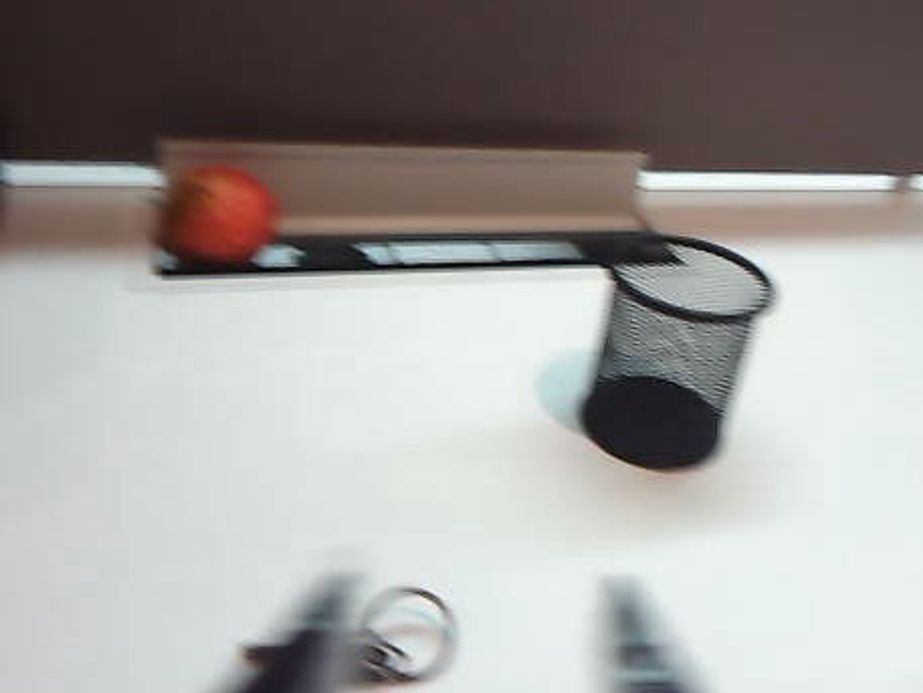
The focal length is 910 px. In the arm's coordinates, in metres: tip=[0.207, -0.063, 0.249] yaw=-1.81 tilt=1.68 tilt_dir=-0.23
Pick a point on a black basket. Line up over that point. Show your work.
Black basket: pixel (685, 312)
Going straight down, the gripper lands: below the image
Error right in the image ≈ 0.077 m
Error up in the image ≈ 0.321 m
Image right, in the arm's axes = (cos(yaw), sin(yaw)) = (cos(-1.81), sin(-1.81)) = (-0.237, -0.972)
Image up, in the arm's axes = (-sin(yaw), cos(yaw)) = (0.972, -0.237)
Move = error right × image right + error up × image up = 0.077 × (-0.237, -0.972) + 0.321 × (0.972, -0.237) = (0.294, -0.151) m
New position = tip + move = (0.207, -0.063) + (0.294, -0.151) = (0.501, -0.214) m
Distance to move = √(0.294² + (-0.151)²) = 0.331 m
Already lined up (within 0.02 m)? 0.331 ≥ 0.02, so no
